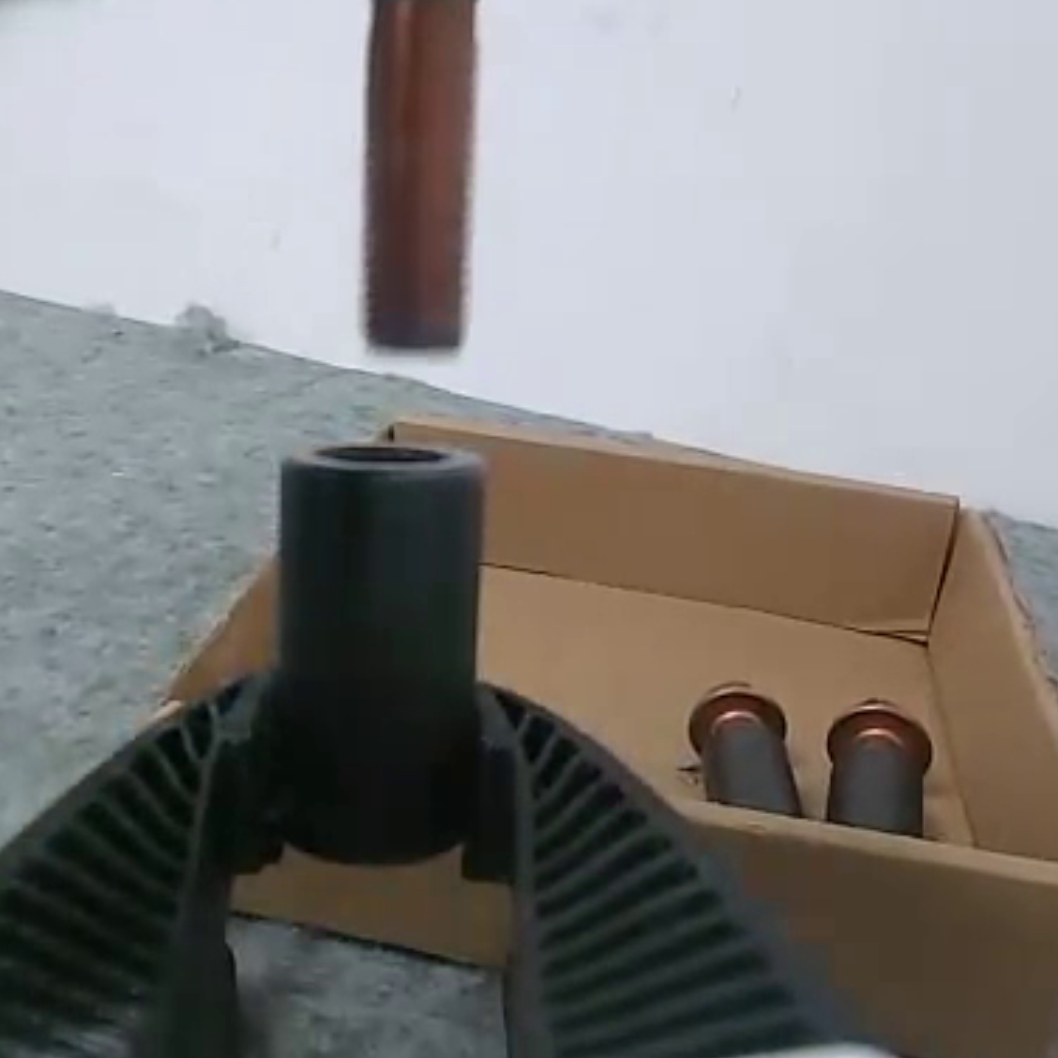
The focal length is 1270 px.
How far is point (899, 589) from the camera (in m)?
0.345
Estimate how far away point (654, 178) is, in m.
0.464
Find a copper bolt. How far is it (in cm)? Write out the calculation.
Position in the image: (738, 727)
Endpoints: (702, 760), (783, 746)
Size in the image = √((783 - 702)² + (760 - 746)²) = 82 px
True size ≈ 1.8 cm
Depth = focal length × true size / size in the image = 1270 × 1.8 / 82 = 27.9 cm
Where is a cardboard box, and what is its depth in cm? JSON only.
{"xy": [657, 575], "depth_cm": 36.6}
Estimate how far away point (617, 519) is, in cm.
36.3
